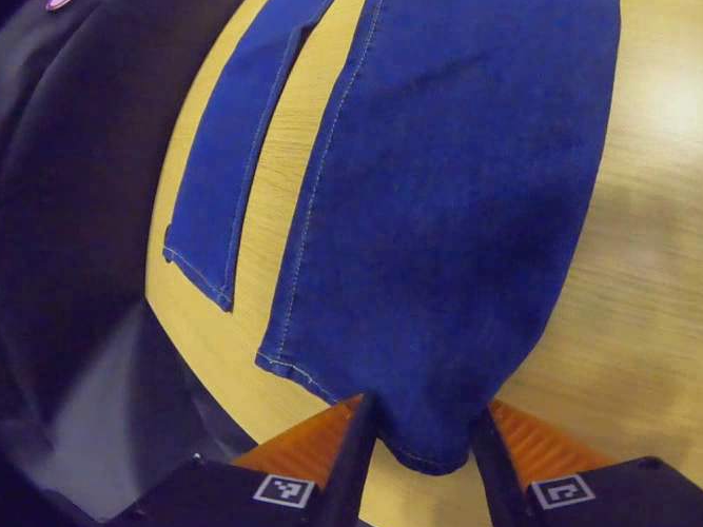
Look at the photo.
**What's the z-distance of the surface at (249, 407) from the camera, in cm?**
26.2 cm

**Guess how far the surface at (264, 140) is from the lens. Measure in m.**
0.241 m

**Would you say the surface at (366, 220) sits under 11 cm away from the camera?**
No

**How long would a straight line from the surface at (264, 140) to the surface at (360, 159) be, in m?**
0.112 m

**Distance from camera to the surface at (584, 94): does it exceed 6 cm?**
Yes

